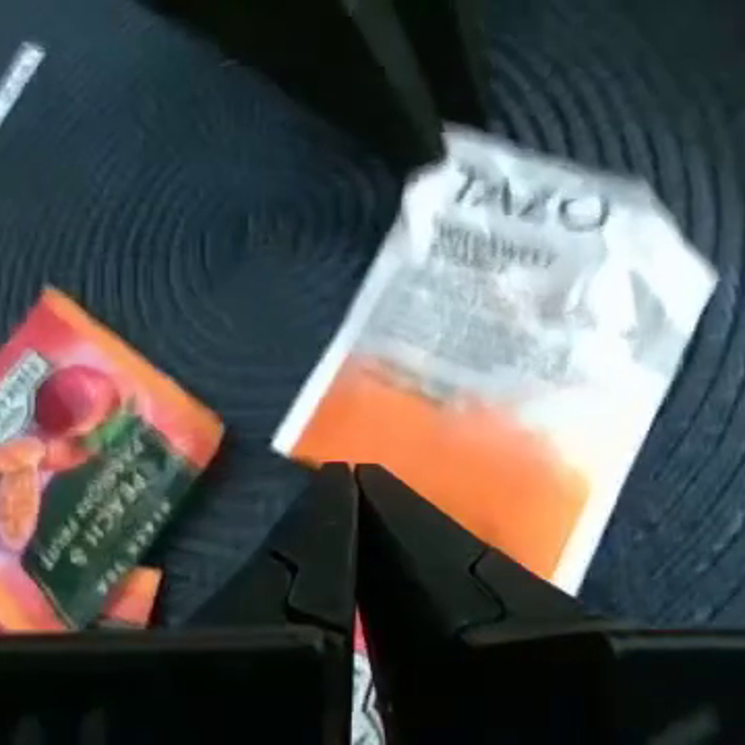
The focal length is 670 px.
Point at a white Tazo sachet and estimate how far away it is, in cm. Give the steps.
Position in the image: (489, 381)
Edges: (370, 273), (655, 411)
Size in the image = √((655 − 370)² + (411 − 273)²) = 317 px
True size ≈ 6.1 cm
Distance = focal length × true size / size in the image = 670 × 6.1 / 317 = 12.9 cm
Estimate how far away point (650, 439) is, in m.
0.118
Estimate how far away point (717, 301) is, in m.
0.124
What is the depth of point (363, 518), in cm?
8.5
